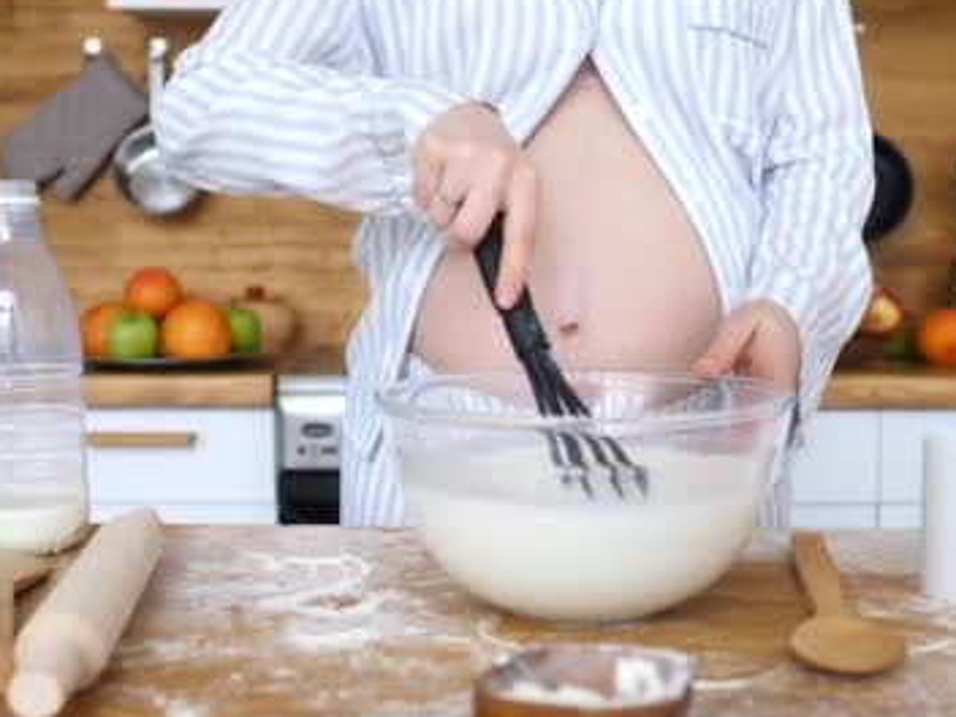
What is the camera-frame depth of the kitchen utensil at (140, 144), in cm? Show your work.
Opposite edges: (149, 40), (185, 211)
Real size across the line of sight ≈ 32.1 cm
Apparent size = √((185 − 149)² + (211 − 40)²) = 175 px
Focal length ≈ 1420 px
Depth = focal length × real size / apparent size = 1420 × 32.1 / 175 = 260.5 cm
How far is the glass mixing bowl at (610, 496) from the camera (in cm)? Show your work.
Opposite edges: (395, 468), (779, 468)
Real size across the line of sight ≈ 21.3 cm
Apparent size = 779 − 395 = 384 px
Depth = focal length × real size / apparent size = 1420 × 21.3 / 384 = 78.8 cm
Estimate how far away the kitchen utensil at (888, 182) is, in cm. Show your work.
Opposite edges: (882, 134), (870, 244)
Real size across the line of sight ≈ 20.2 cm
Apparent size = √((882 − 870)² + (244 − 134)²) = 111 px
Depth = focal length × real size / apparent size = 1420 × 20.2 / 111 = 258.4 cm
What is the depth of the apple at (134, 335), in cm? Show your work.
Opposite edges: (125, 307), (125, 360)
Real size across the line of sight ≈ 8.4 cm
Apparent size = 360 − 307 = 53 px
Depth = focal length × real size / apparent size = 1420 × 8.4 / 53 = 225.1 cm
